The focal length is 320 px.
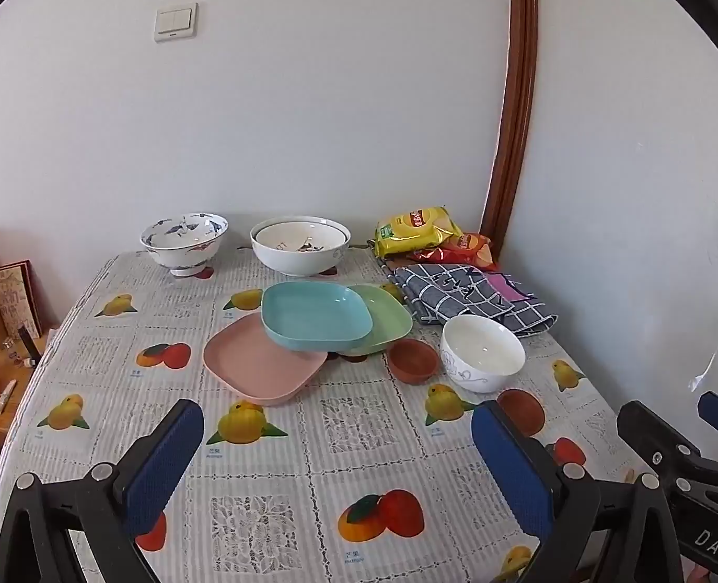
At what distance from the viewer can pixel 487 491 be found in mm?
275

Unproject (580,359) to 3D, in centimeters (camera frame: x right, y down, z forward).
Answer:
(50.0, 14.2, 58.5)

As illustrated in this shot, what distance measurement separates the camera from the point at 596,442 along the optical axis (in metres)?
0.33

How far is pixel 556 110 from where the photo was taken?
0.57 meters

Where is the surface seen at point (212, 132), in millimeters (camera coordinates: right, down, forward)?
(-298, -338, 562)

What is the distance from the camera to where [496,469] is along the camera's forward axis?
84 mm

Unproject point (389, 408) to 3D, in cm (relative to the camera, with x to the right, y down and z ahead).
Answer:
(3.8, 14.0, 36.6)

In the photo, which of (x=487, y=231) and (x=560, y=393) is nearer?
(x=560, y=393)

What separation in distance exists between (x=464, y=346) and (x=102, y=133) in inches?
32.26

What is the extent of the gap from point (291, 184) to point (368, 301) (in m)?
0.33

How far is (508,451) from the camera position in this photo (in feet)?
0.26

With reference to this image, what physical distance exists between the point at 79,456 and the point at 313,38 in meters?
0.80

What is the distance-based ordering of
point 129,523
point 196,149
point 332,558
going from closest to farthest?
point 129,523 < point 332,558 < point 196,149

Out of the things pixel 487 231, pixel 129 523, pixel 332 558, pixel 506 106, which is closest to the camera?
pixel 129 523

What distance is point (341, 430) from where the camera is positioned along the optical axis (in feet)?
1.08

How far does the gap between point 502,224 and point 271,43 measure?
726mm

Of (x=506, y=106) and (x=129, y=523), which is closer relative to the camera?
(x=129, y=523)

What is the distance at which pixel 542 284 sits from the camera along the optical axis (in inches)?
27.79

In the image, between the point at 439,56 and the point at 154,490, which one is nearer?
the point at 154,490

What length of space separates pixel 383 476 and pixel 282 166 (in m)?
0.61

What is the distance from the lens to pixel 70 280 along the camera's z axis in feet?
1.93

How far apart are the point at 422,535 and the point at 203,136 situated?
75.1 centimetres

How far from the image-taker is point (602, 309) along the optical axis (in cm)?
53.2
